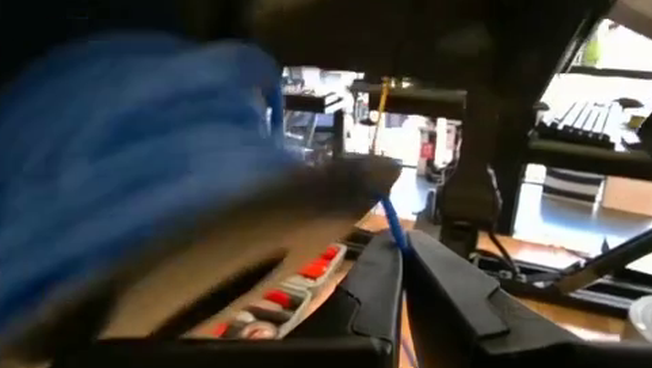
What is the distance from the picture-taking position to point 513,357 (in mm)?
46

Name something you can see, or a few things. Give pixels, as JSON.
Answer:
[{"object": "coil", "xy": [119, 163]}, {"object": "blue wire", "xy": [395, 227]}]

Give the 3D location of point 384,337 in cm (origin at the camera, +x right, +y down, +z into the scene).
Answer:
(0.8, 2.0, 5.8)

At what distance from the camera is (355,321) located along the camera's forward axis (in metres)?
0.062

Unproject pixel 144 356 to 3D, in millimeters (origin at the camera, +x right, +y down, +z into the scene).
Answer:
(-15, 14, 36)

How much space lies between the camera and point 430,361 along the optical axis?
7.7cm

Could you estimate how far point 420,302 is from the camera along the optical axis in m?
0.082

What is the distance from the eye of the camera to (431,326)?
0.246 ft

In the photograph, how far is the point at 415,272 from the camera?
0.085 meters

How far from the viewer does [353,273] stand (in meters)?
0.079

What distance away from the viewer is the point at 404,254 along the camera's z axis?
0.298 ft
